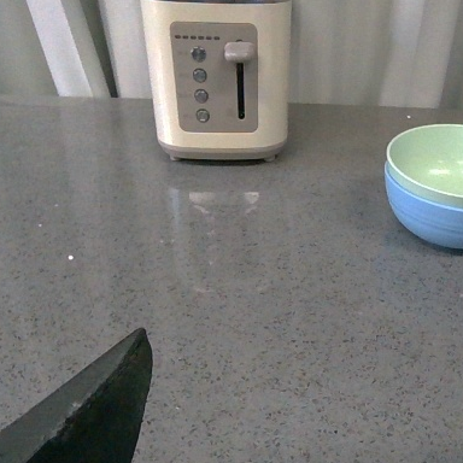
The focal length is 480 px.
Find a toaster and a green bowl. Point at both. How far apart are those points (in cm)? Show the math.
Toaster: pixel (215, 24), depth ≈ 46.2 cm
Green bowl: pixel (453, 165), depth ≈ 48.1 cm
Difference across the image ≈ 27.1 cm
Depth difference = 48.1 − 46.2 = 1.9 cm
Straight-line distance = √(difference across the image² + depth difference²) = √(27.1² + 1.9²) = 27.2 cm
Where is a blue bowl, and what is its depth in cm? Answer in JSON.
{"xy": [451, 227], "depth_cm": 38.5}
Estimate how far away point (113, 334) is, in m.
0.320
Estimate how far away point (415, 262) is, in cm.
40.5
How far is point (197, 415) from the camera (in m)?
0.269
